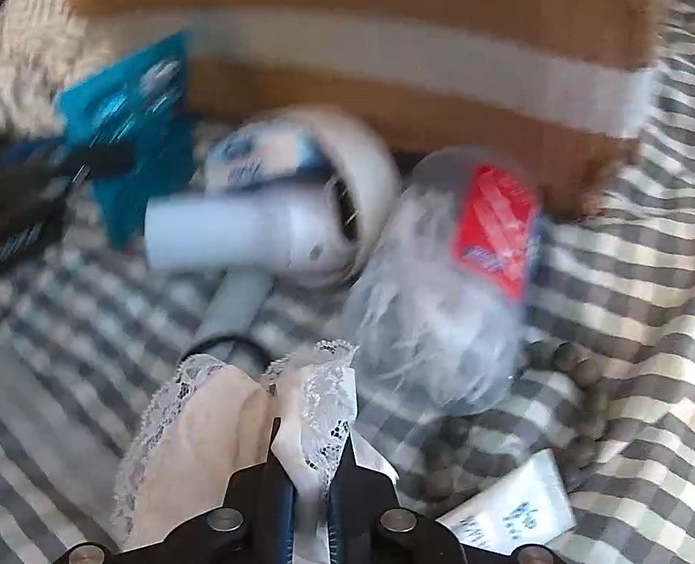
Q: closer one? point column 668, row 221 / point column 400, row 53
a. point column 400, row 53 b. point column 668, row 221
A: a
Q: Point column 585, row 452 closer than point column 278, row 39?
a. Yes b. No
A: a
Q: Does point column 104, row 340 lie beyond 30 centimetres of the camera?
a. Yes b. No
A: b
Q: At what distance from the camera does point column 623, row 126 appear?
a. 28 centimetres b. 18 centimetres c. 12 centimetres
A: c
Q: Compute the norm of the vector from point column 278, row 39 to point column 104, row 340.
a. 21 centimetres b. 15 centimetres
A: b
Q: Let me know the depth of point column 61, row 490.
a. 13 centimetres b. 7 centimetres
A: a
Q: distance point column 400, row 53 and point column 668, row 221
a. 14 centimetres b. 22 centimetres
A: a
